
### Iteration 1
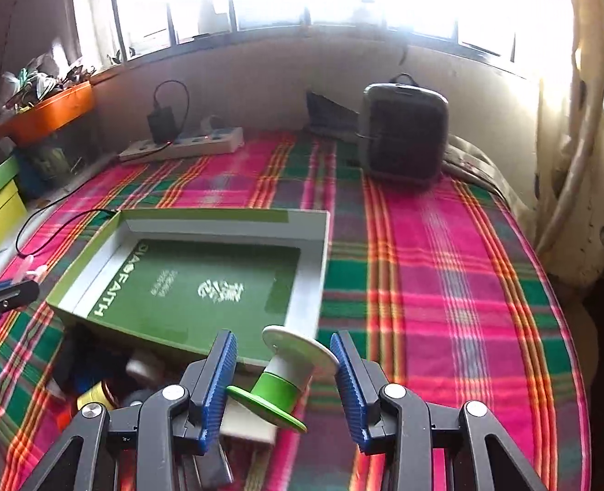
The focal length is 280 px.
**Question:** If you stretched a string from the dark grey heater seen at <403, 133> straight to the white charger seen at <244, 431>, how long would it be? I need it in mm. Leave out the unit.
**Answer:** 348

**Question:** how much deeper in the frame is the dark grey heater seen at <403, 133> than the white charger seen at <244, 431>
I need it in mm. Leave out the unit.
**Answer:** 188


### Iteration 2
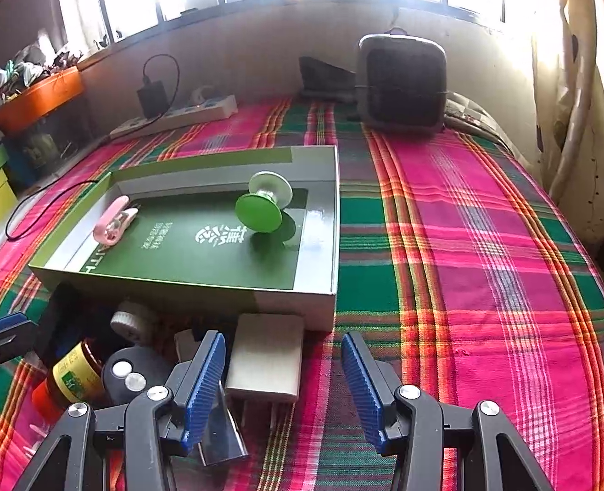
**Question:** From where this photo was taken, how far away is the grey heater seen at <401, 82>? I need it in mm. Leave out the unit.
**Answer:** 290


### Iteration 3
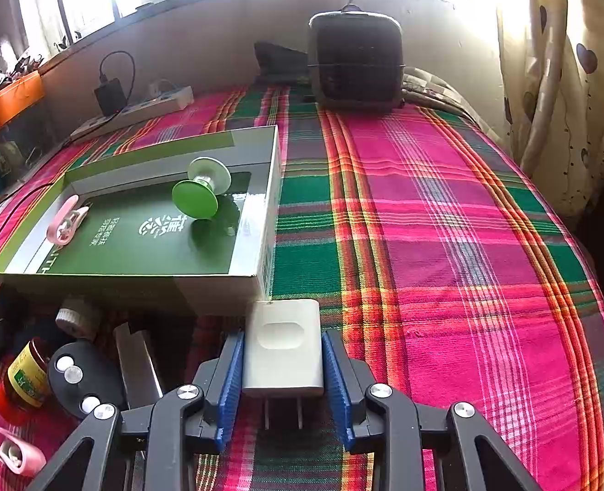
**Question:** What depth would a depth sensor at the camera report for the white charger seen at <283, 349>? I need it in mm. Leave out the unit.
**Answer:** 106

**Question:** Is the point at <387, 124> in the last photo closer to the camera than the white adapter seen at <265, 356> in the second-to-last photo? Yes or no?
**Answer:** no


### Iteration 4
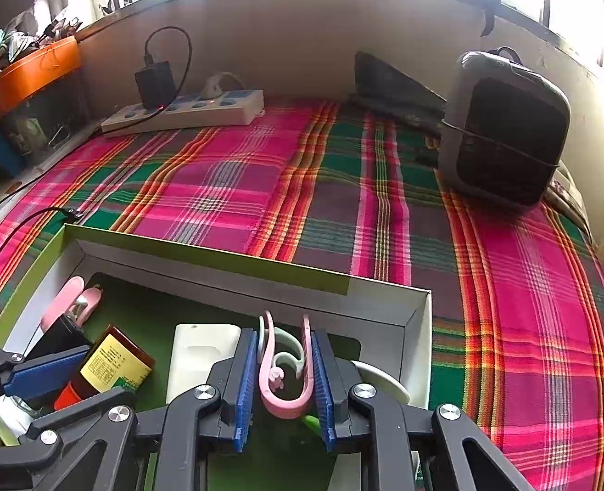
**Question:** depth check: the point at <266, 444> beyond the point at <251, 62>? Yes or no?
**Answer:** no

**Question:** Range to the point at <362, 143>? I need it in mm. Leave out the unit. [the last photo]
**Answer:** 287


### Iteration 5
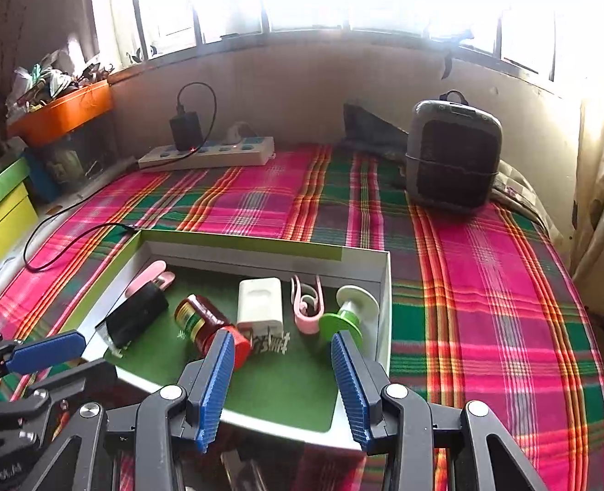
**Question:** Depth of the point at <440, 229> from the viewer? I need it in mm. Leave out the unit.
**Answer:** 298

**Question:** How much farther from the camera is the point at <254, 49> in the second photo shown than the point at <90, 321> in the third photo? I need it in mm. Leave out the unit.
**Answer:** 317

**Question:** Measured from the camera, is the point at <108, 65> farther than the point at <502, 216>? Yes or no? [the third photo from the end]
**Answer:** yes

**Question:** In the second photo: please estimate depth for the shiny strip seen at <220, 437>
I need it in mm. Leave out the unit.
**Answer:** 99

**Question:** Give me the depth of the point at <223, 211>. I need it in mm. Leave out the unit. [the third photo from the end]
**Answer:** 194

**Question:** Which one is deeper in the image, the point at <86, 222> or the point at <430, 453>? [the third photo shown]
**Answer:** point at <86, 222>

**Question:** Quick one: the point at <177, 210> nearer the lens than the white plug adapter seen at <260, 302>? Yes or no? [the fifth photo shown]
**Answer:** no

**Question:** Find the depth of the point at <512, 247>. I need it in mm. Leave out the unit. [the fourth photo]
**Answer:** 188

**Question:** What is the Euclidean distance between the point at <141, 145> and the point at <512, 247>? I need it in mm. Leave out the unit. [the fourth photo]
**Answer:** 423

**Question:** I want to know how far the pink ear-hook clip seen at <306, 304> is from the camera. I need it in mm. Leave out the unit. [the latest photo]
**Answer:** 202

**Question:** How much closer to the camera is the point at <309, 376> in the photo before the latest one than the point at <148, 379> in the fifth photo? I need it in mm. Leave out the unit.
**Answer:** 65

